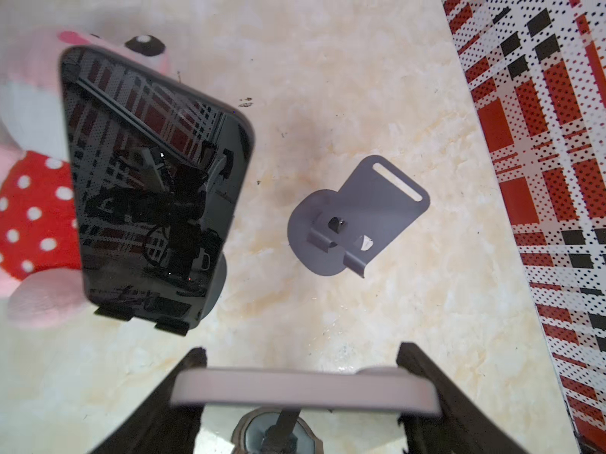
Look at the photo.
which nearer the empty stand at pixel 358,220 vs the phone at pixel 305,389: The phone
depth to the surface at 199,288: 15.4 cm
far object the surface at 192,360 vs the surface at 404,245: The surface at 404,245
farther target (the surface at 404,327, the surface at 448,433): The surface at 404,327
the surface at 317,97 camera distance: 28.4 cm
